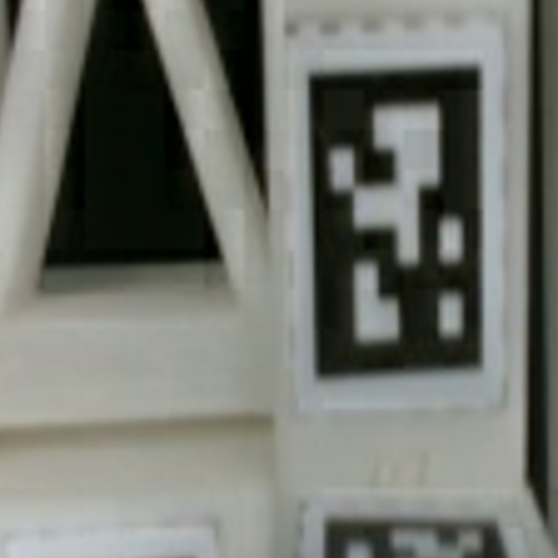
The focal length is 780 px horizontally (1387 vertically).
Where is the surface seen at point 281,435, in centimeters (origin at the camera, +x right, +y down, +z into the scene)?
(0.0, 1.1, 9.4)

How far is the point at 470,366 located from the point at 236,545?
0.031 m

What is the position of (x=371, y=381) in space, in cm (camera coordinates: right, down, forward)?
(1.1, 0.7, 9.2)

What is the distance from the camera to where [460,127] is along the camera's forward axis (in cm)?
8.8

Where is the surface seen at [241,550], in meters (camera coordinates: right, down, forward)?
(-0.005, 0.019, 0.097)

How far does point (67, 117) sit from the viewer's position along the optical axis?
0.108 metres

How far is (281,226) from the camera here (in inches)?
3.60

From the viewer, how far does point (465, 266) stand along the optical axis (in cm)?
8.9

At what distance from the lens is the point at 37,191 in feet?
0.341

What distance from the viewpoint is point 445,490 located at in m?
0.092

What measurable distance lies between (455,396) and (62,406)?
0.049 metres

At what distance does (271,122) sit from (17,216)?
0.110ft

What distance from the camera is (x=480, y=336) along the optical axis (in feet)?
0.295

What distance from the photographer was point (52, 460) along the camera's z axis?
4.01 inches

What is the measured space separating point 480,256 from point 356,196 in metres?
0.015

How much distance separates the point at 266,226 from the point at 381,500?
24 mm

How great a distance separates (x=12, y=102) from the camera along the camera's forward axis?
0.100m
